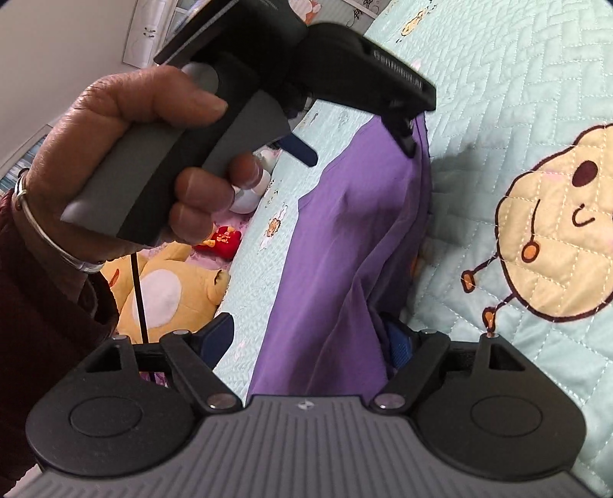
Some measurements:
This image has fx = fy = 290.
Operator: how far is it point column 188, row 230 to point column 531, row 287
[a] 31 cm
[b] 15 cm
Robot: b
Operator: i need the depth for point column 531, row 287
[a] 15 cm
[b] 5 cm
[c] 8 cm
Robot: c
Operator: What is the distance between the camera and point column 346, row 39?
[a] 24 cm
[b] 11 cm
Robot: b
